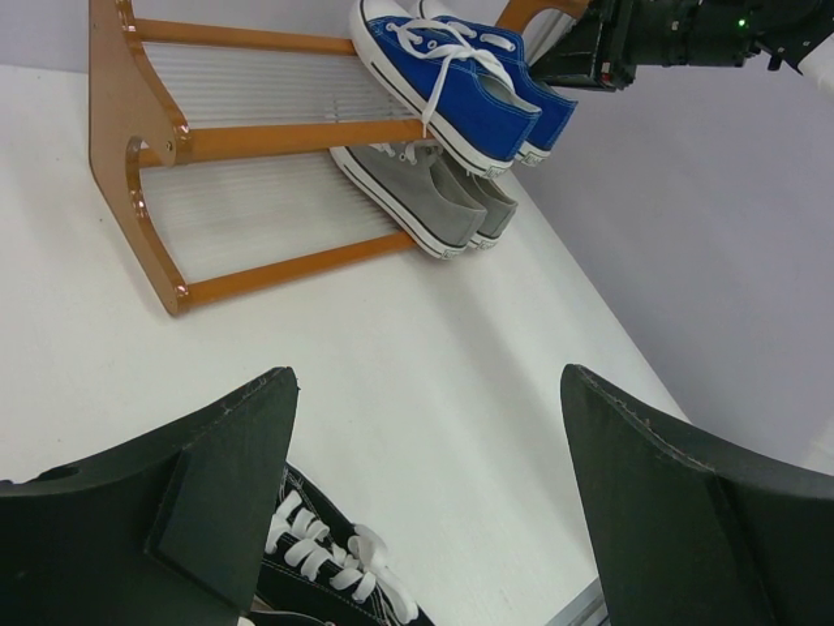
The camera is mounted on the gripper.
For alignment with the black sneaker at (310,577), the direction of travel is left.
